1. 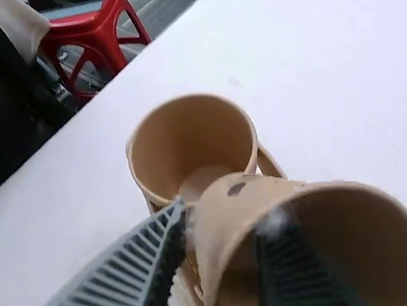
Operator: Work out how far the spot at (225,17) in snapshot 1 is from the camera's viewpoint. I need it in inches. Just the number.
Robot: 17.5
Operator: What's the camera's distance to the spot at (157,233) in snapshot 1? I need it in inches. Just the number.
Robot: 4.6
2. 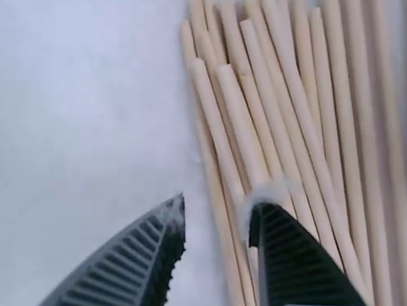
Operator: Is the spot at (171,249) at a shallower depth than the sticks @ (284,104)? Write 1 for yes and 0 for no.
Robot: 1
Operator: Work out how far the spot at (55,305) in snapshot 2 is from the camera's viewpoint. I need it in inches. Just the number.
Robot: 3.4
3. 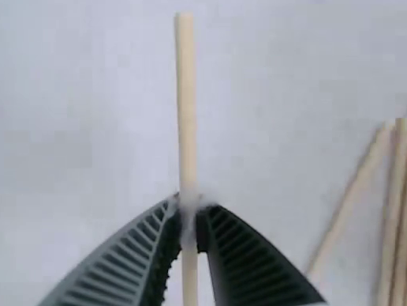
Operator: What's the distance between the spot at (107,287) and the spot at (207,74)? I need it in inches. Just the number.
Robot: 5.2
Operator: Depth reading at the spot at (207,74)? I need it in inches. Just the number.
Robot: 7.7
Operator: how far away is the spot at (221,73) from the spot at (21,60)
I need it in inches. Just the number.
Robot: 4.4
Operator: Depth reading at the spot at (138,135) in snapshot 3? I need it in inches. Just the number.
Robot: 8.0
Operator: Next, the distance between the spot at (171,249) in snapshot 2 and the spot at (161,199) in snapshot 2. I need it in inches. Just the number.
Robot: 1.8
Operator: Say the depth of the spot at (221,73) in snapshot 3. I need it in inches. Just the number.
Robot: 7.7
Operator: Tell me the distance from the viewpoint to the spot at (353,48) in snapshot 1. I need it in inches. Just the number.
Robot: 15.5
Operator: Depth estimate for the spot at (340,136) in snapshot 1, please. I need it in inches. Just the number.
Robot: 13.9
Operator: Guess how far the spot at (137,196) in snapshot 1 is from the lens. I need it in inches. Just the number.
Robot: 14.3
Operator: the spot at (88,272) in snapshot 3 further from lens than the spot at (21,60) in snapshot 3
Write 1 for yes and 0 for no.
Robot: 0
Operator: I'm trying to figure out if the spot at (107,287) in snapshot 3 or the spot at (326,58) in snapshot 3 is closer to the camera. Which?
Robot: spot at (107,287) in snapshot 3
